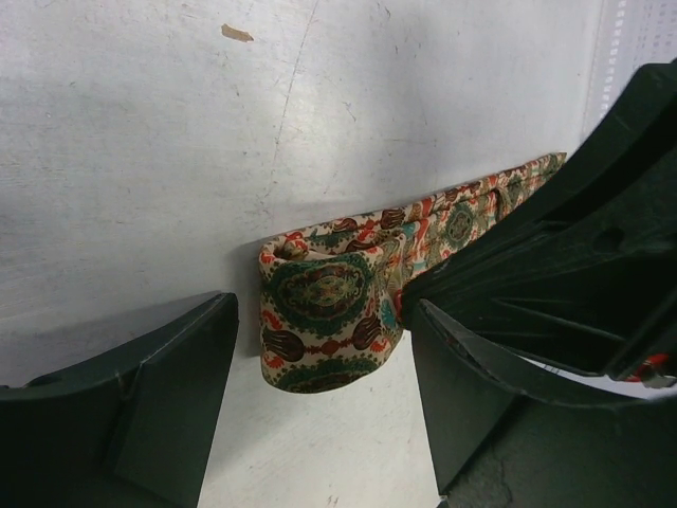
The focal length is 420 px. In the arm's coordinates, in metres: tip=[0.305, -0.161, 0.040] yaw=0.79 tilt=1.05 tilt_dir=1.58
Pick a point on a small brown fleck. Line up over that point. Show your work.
Small brown fleck: at (229, 32)
Going straight down, the gripper lands at: (322, 306)
Error right in the picture ≈ -0.017 m
Error up in the picture ≈ 0.091 m
Picture right, in the arm's axes = (cos(yaw), sin(yaw)) = (cos(0.79), sin(0.79)) = (0.704, 0.710)
Picture up, in the arm's axes = (-sin(yaw), cos(yaw)) = (-0.710, 0.704)
Move = error right × picture right + error up × picture up = -0.017 × (0.704, 0.710) + 0.091 × (-0.710, 0.704) = (-0.077, 0.052) m
Target = tip + move = (0.305, -0.161) + (-0.077, 0.052) = (0.228, -0.109) m
Distance to move = √((-0.077)² + 0.052²) = 0.093 m
Already lined up (within 0.02 m)? 0.093 ≥ 0.02, so no
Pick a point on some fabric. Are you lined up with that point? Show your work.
Fabric: at (334, 275)
Going straight down, the gripper lands at: (322, 306)
Error right in the picture ≈ -0.006 m, ignoring height (the point only appears right of the landing spot because of the viewpoint)
Error up in the picture ≈ 0.014 m
Picture right, in the arm's axes = (cos(yaw), sin(yaw)) = (cos(0.79), sin(0.79)) = (0.704, 0.710)
Picture up, in the arm's axes = (-sin(yaw), cos(yaw)) = (-0.710, 0.704)
Move = error right × picture right + error up × picture up = -0.006 × (0.704, 0.710) + 0.014 × (-0.710, 0.704) = (-0.014, 0.006) m
Target = tip + move = (0.305, -0.161) + (-0.014, 0.006) = (0.291, -0.155) m
Distance to move = √((-0.014)² + 0.006²) = 0.015 m
Lined up (within 0.02 m)? 0.015 < 0.02, so yes
